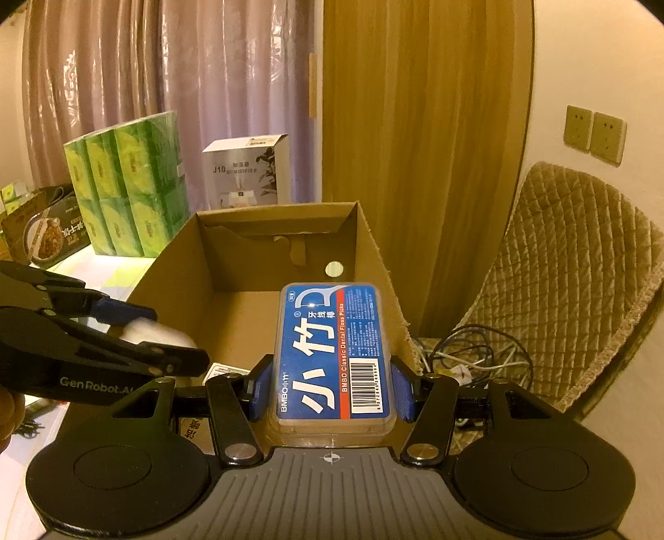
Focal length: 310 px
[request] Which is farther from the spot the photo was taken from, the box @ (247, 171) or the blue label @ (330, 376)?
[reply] box
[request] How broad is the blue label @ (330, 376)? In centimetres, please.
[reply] 4.3
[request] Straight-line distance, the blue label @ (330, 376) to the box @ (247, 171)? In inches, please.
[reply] 18.0
